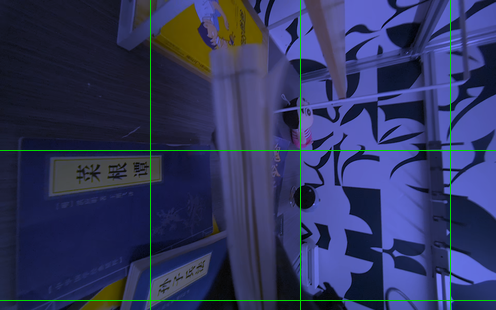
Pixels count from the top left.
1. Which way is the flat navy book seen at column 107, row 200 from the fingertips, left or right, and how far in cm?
14.4 left
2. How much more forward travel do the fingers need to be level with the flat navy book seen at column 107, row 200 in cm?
7.2
